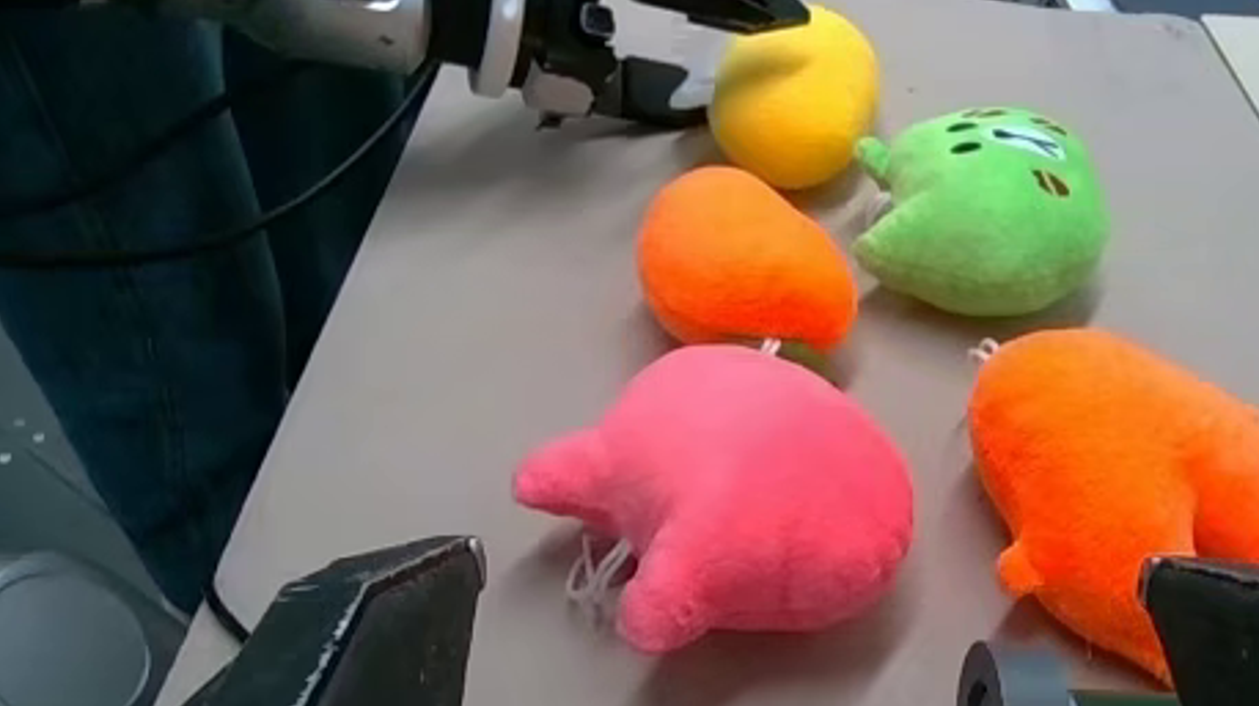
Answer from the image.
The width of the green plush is 8 cm.
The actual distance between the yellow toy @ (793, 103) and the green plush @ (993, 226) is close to 10 cm.
